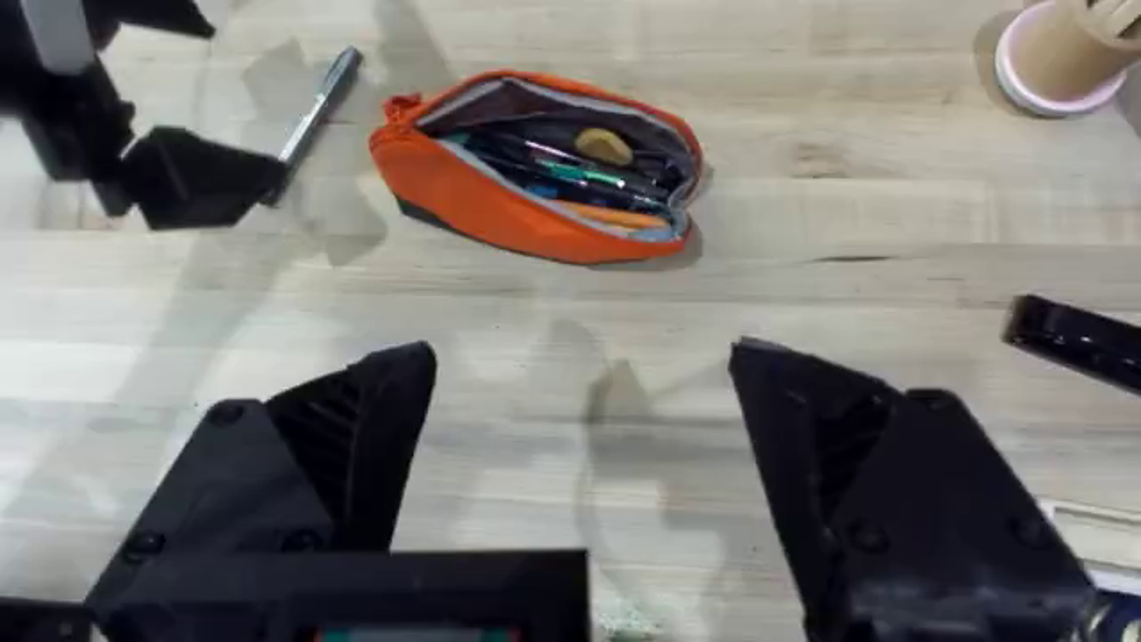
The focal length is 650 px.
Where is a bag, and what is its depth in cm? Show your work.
Pixel: (535, 170)
Edge pixels: (376, 130), (691, 197)
Size in the image = √((691 - 376)² + (197 - 130)²) = 322 px
Actual size ≈ 21.2 cm
Distance from the camera = focal length · actual size / size in the image = 650 · 21.2 / 322 = 42.8 cm
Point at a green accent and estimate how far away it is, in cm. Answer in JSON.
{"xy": [574, 173], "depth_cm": 44.9}
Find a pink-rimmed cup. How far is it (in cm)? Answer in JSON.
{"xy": [1056, 54], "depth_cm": 40.6}
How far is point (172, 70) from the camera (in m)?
0.538
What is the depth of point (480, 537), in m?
0.464
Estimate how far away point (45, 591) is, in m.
0.498
